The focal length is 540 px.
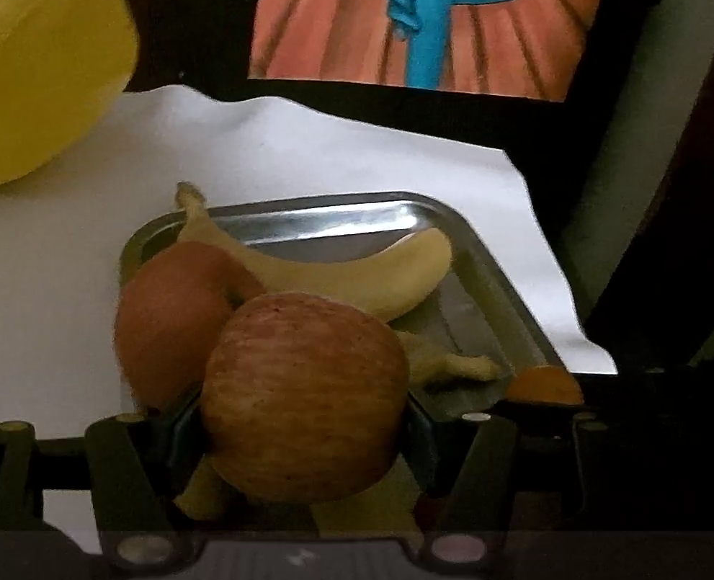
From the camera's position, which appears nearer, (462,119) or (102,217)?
(102,217)

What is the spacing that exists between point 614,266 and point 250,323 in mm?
1045

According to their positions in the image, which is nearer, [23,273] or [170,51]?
[23,273]

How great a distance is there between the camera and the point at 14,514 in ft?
0.189

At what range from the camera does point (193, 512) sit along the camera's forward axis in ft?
0.570

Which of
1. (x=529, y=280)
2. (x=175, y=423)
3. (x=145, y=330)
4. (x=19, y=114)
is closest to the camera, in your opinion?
(x=175, y=423)

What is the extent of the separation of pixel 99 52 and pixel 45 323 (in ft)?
0.530

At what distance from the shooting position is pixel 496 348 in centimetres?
27.5

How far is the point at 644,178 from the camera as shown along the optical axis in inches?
35.74

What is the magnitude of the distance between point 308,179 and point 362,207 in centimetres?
6.6

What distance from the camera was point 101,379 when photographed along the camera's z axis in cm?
21.9

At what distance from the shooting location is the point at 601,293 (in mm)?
1060

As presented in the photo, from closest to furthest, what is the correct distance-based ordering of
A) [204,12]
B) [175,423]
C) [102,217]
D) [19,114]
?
[175,423] → [19,114] → [102,217] → [204,12]

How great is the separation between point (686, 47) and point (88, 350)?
100.3 cm

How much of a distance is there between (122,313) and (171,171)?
19.2cm

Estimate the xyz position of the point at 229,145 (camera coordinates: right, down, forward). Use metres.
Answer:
(-0.095, -0.109, 0.386)

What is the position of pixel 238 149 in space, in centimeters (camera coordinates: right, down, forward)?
(-8.9, -10.6, 38.6)

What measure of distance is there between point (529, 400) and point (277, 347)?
4.16 inches

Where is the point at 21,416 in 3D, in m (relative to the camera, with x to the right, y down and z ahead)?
(-0.144, 0.057, 0.194)

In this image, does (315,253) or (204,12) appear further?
(204,12)

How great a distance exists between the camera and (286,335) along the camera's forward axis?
12.7 cm

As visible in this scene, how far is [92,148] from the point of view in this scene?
1.159ft

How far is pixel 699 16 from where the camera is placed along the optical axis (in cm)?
70.3
